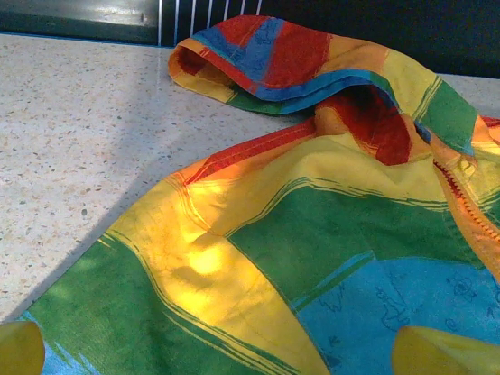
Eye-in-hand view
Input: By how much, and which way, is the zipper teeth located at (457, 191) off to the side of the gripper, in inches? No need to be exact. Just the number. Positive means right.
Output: 7
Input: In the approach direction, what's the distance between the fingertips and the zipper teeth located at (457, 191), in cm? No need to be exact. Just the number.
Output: 18
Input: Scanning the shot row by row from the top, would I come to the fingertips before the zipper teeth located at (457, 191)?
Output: no
